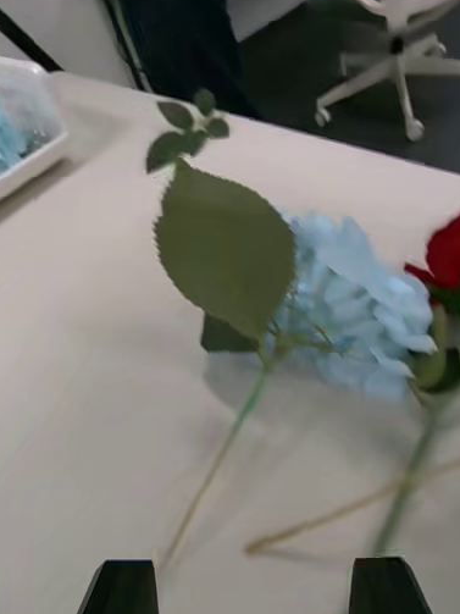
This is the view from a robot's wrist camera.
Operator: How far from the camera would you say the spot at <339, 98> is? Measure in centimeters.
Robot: Approximately 203.2 centimeters.
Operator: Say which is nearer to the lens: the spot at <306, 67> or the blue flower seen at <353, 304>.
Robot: The blue flower seen at <353, 304>.
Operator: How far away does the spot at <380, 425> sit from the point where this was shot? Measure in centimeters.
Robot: Approximately 32.0 centimeters.
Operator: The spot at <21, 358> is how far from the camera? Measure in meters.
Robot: Approximately 0.455 meters.
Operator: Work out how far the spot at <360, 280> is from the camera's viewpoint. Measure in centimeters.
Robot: Approximately 28.6 centimeters.
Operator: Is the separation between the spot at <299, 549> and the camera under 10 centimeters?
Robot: No.
